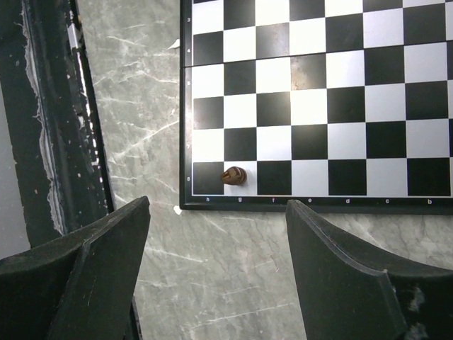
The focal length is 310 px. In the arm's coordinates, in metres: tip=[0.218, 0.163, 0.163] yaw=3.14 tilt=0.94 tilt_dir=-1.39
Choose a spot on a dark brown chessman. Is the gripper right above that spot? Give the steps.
Dark brown chessman: pixel (233, 177)
Where the gripper would land: (260, 195)
Error right in the picture ~ -0.017 m
Error up in the picture ~ 0.017 m
Picture right, in the arm's axes = (cos(yaw), sin(yaw)) = (cos(3.14), sin(3.14)) = (-1.000, 0.002)
Picture up, in the arm's axes = (-sin(yaw), cos(yaw)) = (-0.002, -1.000)
Move = error right * picture right + error up * picture up = -0.017 * (-1.000, 0.002) + 0.017 * (-0.002, -1.000) = (0.017, -0.017) m
New position = tip + move = (0.218, 0.163) + (0.017, -0.017) = (0.235, 0.146) m
Distance to move = sqrt(0.017**2 + (-0.017)**2) = 0.024 m
Lined up (within 0.02 m)? 0.024 >= 0.02, so no
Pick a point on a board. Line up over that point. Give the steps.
Board: pixel (348, 93)
Where the gripper would land: (260, 195)
Error right in the picture ~ 0.079 m
Error up in the picture ~ 0.089 m
Picture right, in the arm's axes = (cos(yaw), sin(yaw)) = (cos(3.14), sin(3.14)) = (-1.000, 0.002)
Picture up, in the arm's axes = (-sin(yaw), cos(yaw)) = (-0.002, -1.000)
Move = error right * picture right + error up * picture up = 0.079 * (-1.000, 0.002) + 0.089 * (-0.002, -1.000) = (-0.079, -0.089) m
New position = tip + move = (0.218, 0.163) + (-0.079, -0.089) = (0.139, 0.074) m
Distance to move = sqrt((-0.079)**2 + (-0.089)**2) = 0.119 m
Lined up already (within 0.02 m)? 0.119 >= 0.02, so no
